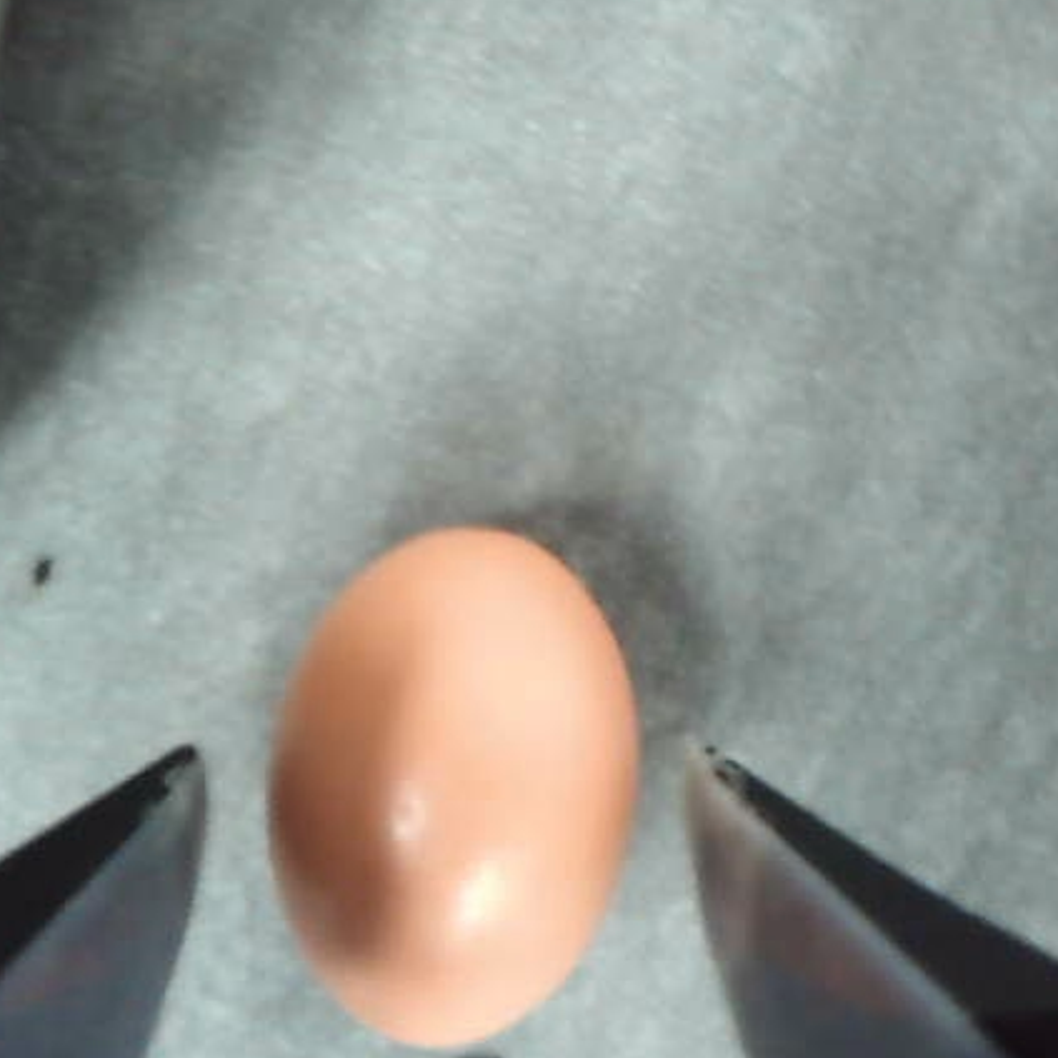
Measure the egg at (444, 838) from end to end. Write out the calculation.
Physical span ≈ 5.9 cm
Endpoints: (415, 1044), (489, 529)
Span in the image = √((489 − 415)² + (1044 − 529)²) = 520 px
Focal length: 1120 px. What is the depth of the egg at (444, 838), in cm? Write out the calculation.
Depth = focal length × physical span / span in the image = 1120 × 5.9 / 520 = 12.7 cm
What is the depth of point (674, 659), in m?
0.15
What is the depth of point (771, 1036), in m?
0.11
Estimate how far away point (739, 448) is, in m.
0.16
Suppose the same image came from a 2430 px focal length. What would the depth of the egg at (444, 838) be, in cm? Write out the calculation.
Depth = focal length × physical span / span in the image = 2430 × 5.9 / 520 = 27.6 cm
